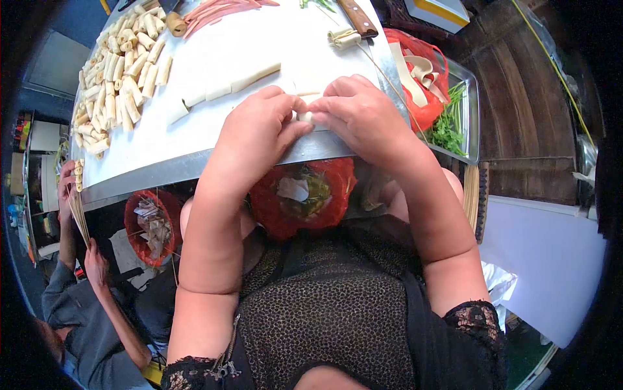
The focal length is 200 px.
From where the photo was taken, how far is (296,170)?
56.1 centimetres

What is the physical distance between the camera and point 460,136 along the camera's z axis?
1.567ft

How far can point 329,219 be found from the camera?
0.534 meters

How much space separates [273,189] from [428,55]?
63.1cm

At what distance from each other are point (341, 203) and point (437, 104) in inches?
16.14

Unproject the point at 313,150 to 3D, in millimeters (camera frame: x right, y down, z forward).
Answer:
(7, -51, 260)

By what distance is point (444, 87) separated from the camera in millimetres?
428

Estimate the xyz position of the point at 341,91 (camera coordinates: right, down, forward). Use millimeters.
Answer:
(37, -110, 206)

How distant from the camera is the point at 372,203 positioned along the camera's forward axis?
2.255 ft

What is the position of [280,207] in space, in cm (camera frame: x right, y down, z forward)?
(-7.7, 5.3, 54.7)

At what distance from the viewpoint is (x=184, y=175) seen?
10.09 inches

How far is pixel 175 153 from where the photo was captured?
25.0cm

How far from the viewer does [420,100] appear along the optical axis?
42.6 centimetres

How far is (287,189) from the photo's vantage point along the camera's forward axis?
21.37 inches
